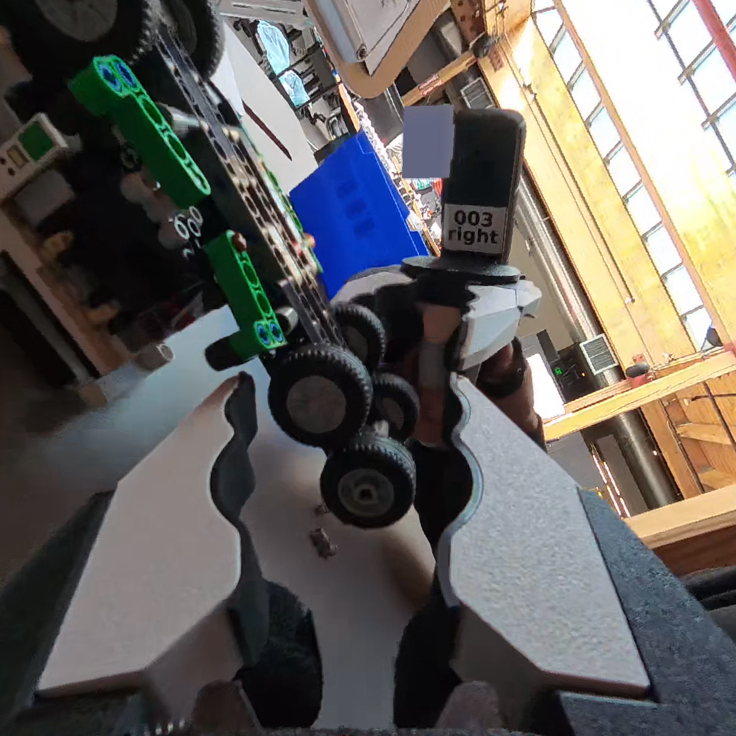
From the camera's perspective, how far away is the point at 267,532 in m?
0.230

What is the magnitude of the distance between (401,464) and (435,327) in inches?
6.94

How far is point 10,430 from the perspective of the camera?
13.9 centimetres

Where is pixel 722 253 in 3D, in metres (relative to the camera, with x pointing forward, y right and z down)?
(5.091, 3.455, -1.040)

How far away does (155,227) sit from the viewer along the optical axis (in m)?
0.132

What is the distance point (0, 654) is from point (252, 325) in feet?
0.279

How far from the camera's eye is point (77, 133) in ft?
0.400

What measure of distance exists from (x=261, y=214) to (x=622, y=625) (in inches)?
5.45

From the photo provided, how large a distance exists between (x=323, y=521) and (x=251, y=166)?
201mm

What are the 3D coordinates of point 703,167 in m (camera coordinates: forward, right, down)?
(5.220, 3.278, -1.883)

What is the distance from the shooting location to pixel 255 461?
0.250m

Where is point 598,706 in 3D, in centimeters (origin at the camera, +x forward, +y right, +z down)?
(5.5, 2.8, 4.2)

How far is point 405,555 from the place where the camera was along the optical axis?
0.393m

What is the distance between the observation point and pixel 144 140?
4.61 inches

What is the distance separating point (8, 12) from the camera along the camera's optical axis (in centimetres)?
12.1

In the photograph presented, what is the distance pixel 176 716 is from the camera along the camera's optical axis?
0.059 metres
